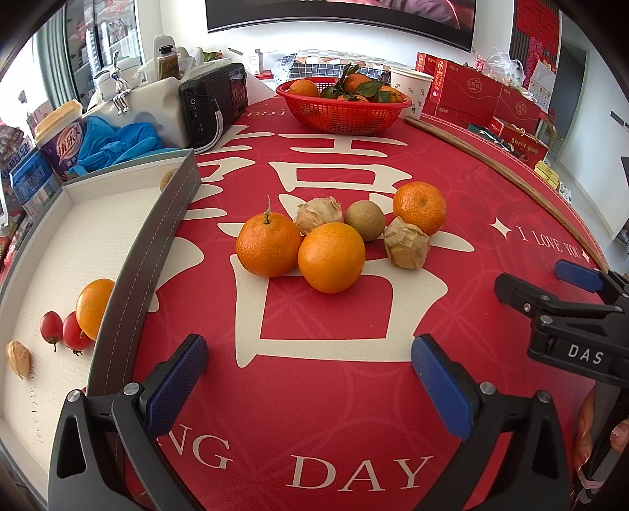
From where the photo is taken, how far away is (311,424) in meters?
0.09

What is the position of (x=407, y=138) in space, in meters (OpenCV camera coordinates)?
(0.125, -0.166, 0.258)

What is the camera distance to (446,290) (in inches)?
5.14

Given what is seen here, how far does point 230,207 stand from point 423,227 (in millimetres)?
137

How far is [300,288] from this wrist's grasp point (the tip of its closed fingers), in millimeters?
24

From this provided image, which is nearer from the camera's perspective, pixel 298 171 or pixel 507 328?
pixel 507 328

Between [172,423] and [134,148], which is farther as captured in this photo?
[134,148]

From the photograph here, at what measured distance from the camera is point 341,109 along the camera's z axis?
0.672 ft

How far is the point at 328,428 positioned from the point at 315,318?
55 mm

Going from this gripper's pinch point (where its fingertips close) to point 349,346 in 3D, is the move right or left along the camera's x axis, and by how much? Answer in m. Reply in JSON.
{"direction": "right", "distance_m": 0.020}

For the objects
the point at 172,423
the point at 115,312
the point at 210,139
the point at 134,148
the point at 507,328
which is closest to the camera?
the point at 172,423

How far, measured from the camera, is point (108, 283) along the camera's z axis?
10.0 cm

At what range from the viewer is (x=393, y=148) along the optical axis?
0.23 m

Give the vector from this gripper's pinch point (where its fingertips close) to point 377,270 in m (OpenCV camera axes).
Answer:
(0.041, -0.034, 0.009)

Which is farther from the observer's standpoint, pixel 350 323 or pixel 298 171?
pixel 298 171

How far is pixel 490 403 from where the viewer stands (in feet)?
0.17

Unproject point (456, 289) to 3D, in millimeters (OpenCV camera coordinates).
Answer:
(93, 13, 131)

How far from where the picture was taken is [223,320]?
0.12m

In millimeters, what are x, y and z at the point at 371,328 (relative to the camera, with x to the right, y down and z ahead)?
(32, 31, 118)

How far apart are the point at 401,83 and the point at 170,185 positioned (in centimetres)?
34.2

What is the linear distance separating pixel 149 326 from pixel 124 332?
0.02 metres

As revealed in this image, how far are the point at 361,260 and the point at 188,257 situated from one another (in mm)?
109

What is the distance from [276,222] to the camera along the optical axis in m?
0.12

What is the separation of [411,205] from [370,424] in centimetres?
12.3

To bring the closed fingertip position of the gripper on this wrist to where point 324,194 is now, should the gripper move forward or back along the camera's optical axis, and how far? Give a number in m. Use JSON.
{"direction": "forward", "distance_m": 0.050}

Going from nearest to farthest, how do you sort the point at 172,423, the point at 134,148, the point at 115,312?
1. the point at 172,423
2. the point at 115,312
3. the point at 134,148

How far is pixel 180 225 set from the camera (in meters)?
0.16
